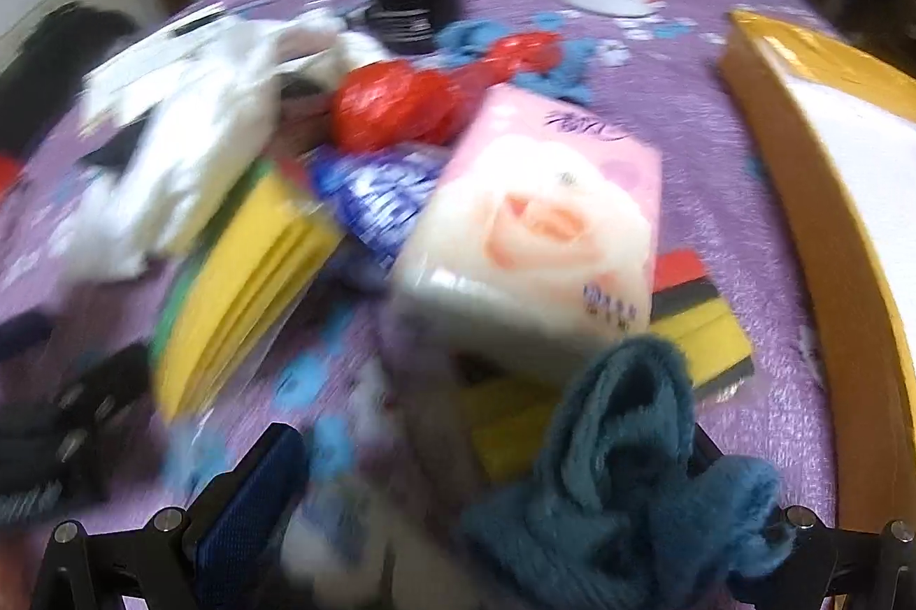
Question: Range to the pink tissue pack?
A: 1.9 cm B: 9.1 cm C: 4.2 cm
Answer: B

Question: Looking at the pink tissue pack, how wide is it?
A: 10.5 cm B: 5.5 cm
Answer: B

